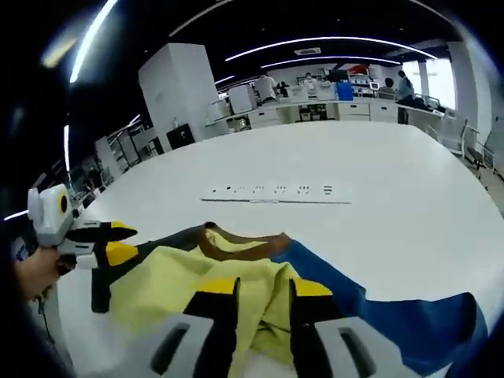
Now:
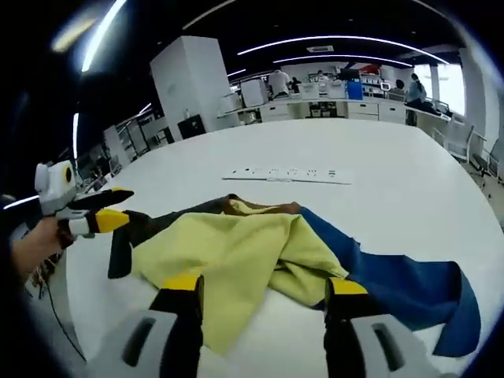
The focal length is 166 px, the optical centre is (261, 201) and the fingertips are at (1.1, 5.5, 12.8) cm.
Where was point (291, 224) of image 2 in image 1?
[276, 277]
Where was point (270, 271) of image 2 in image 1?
[252, 333]
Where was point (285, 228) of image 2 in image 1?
[268, 282]
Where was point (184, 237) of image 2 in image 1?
[156, 278]
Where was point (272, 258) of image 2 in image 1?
[254, 319]
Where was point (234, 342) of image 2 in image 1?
out of view
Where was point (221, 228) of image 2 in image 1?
[194, 270]
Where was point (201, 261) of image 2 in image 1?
[173, 310]
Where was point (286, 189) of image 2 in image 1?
[273, 210]
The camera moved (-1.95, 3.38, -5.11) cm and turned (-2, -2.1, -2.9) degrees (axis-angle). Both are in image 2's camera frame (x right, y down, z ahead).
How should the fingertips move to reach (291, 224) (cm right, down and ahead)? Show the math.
Match in image 1: (276, 277)
Lens distortion: too large to triangulate
Depth by eye ≈ 18.6 cm
Right of the camera = (x - centre x) · depth / focal length = (291 - 261) · 18.6 / 166 = 3.4 cm
Down from the camera = (y - centre y) · depth / focal length = (224 - 201) · 18.6 / 166 = 2.6 cm
Offset = (right, down, depth) - fingertips = (3.4, 2.6, 18.6) - (1.1, 5.5, 12.8) = (2.3, -2.9, 5.8) cm
Between the fingers? no
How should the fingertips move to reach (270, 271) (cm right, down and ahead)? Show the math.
Match in image 1: (252, 333)
Lens distortion: too large to triangulate
Depth by eye ≈ 16.4 cm
Right of the camera ≈ 1.0 cm
Down from the camera ≈ 7.3 cm
Offset = (right, down, depth) - fingertips = (1.0, 7.3, 16.4) - (1.1, 5.5, 12.8) = (-0.1, 1.8, 3.6) cm
Between the fingers? no
